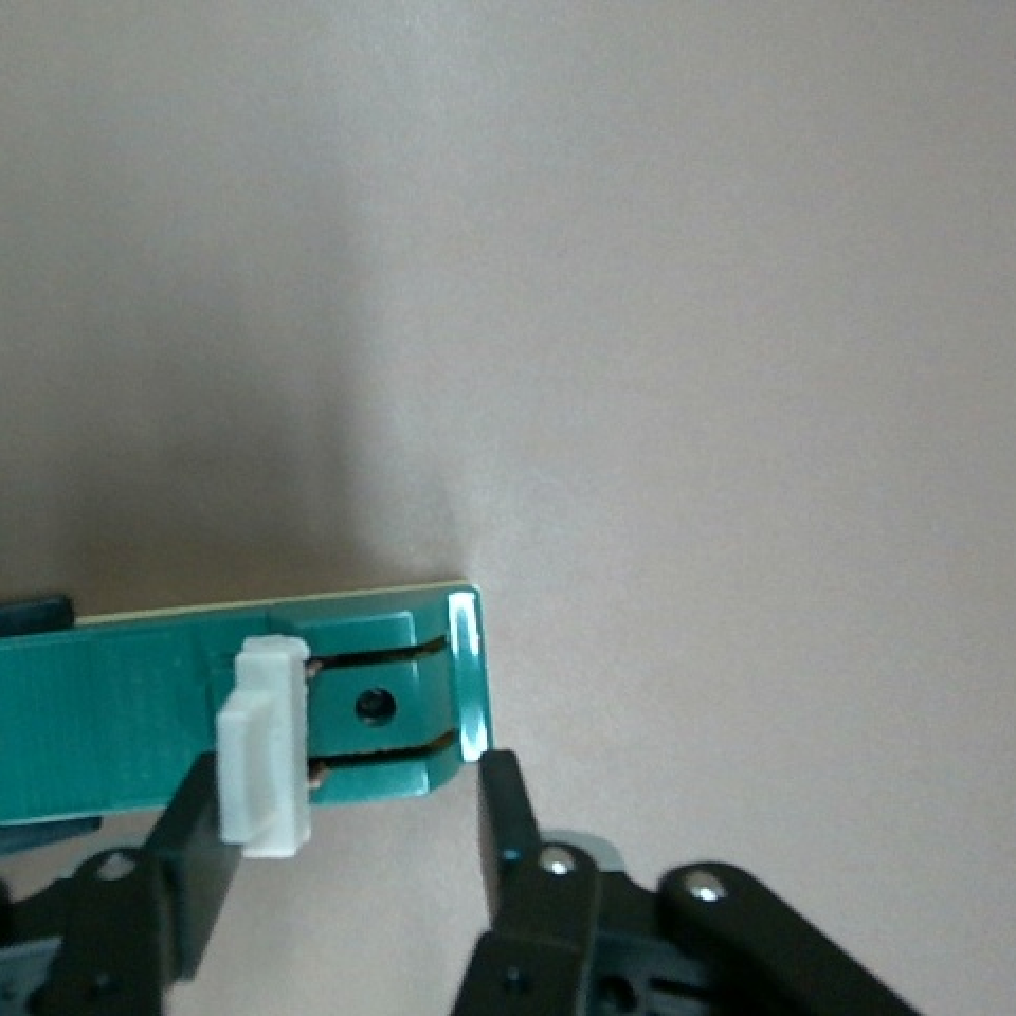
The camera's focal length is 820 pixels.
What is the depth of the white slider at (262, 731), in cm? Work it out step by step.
True size ≈ 4.1 cm
Edge pixels: (261, 636), (264, 858)
Size in the image = sqrt((264 - 261)^2 + (858 - 636)^2) = 222 px
Distance from the camera = focal length * true size / size in the image = 820 * 4.1 / 222 = 15.1 cm
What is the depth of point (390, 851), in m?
0.224
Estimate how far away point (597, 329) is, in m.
0.231
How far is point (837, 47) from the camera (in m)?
0.239
